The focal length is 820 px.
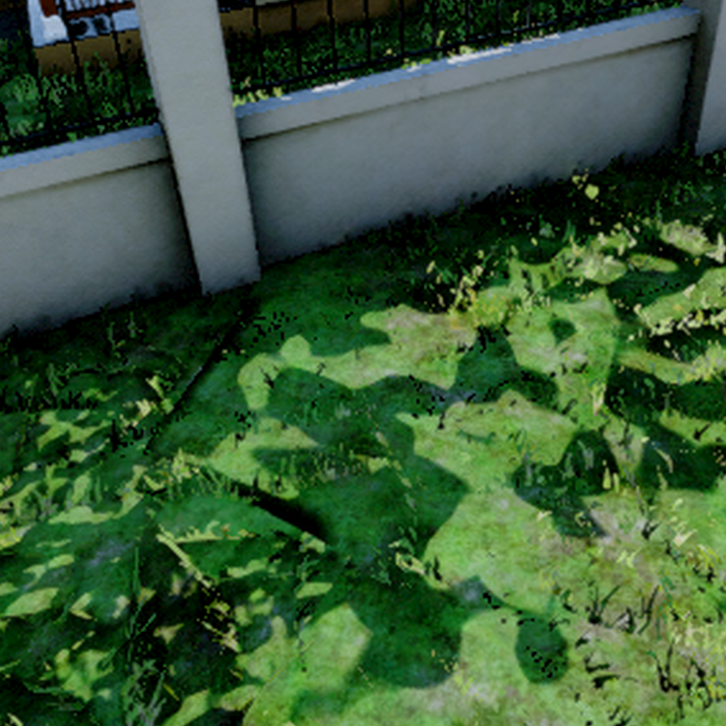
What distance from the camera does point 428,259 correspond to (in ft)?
15.8

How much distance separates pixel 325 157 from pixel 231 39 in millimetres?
3473

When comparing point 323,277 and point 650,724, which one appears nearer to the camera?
point 650,724

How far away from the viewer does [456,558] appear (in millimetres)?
3439

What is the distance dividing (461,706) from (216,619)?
37.6 inches

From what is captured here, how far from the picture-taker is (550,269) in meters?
4.62

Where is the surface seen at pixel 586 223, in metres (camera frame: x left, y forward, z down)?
(-1.37, 4.96, -0.87)

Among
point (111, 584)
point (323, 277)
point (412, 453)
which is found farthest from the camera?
point (323, 277)

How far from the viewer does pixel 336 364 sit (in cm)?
424

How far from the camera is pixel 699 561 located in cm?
335

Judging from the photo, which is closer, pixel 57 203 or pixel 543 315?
pixel 57 203

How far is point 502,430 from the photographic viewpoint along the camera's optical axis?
3.86 metres

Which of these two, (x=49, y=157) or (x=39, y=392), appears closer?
(x=49, y=157)

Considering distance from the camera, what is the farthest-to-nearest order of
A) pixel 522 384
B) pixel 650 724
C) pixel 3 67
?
pixel 3 67 → pixel 522 384 → pixel 650 724

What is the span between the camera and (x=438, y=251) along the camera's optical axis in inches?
191

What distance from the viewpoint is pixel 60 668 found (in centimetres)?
328

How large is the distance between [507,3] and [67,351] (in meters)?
5.68

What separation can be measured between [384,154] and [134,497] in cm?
228

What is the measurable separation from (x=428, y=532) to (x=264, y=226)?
6.67 ft

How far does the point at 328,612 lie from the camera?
3.34 m

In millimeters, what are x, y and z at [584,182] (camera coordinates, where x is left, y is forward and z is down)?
(-1457, 5271, -1201)

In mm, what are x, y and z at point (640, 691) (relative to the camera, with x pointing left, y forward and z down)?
(-933, 3059, 1062)

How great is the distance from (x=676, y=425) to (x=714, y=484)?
1.05 feet
